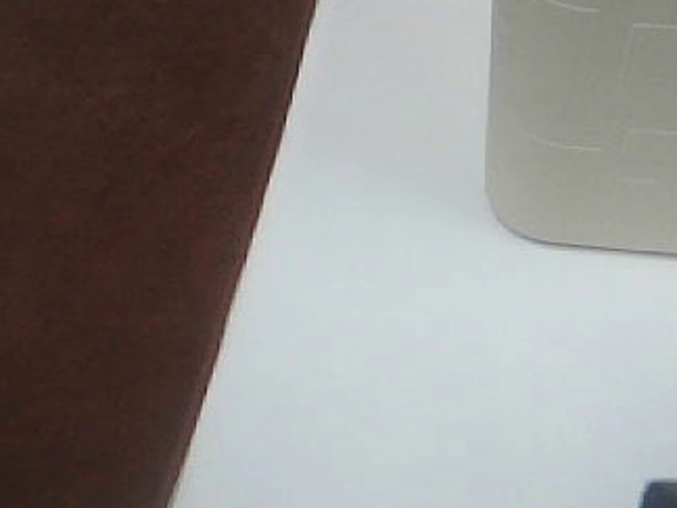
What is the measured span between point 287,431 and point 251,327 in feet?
0.18

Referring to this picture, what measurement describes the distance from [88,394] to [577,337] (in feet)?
0.69

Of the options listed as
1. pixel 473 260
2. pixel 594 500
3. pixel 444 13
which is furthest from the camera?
pixel 444 13

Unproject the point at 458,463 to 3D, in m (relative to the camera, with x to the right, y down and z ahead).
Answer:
(0.048, 0.083, 0.416)

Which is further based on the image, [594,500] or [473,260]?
[473,260]

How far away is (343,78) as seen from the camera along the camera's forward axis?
56.9cm

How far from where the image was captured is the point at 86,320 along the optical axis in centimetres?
46.1

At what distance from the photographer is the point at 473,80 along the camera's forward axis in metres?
0.57

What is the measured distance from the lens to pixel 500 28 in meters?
0.42

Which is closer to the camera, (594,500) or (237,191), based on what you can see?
(594,500)

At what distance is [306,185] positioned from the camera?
1.692 ft

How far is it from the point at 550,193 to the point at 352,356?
0.367ft

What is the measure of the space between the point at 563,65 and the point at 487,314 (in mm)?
117

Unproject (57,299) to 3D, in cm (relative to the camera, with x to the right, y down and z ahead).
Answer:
(-12.7, 2.1, 46.8)

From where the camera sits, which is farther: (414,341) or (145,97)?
(145,97)

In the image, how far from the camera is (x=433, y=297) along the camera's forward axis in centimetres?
47.0

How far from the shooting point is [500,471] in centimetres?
41.4

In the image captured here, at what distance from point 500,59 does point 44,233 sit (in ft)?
0.74

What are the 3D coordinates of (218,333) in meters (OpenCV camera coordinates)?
(-0.053, 0.035, 0.457)

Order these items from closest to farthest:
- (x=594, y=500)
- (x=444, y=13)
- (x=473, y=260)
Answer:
(x=594, y=500)
(x=473, y=260)
(x=444, y=13)

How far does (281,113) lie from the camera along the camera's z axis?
0.55m

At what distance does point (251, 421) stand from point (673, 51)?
0.21m

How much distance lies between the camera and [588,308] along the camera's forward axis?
0.47 meters
